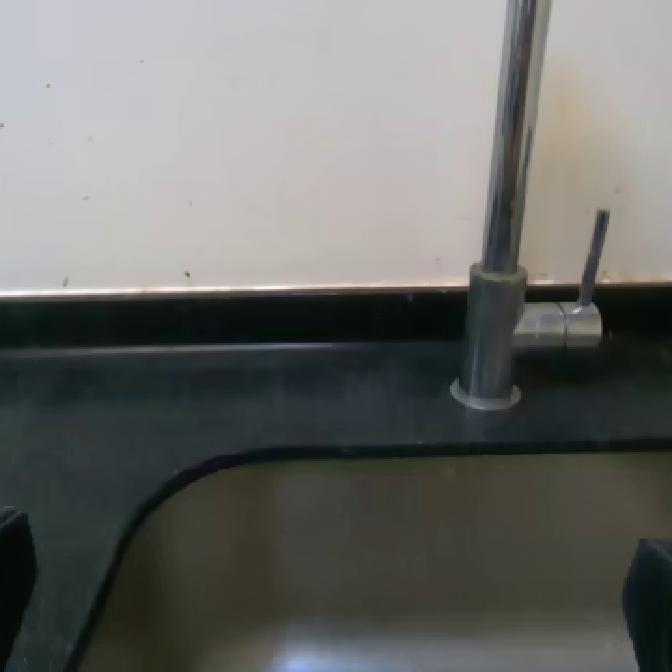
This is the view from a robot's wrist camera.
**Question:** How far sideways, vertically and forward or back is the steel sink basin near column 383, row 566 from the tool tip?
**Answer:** right: 1.3in, then down: 10.0in, then forward: 8.5in

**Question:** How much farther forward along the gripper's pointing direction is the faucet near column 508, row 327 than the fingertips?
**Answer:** about 10.9in

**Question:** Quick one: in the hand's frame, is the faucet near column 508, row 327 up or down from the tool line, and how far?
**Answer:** down: 4.0in

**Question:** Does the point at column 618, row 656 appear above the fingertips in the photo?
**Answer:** no

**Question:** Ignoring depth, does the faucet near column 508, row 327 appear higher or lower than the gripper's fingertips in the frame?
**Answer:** higher

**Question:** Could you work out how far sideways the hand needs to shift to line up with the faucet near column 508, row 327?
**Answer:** right: 4.3in

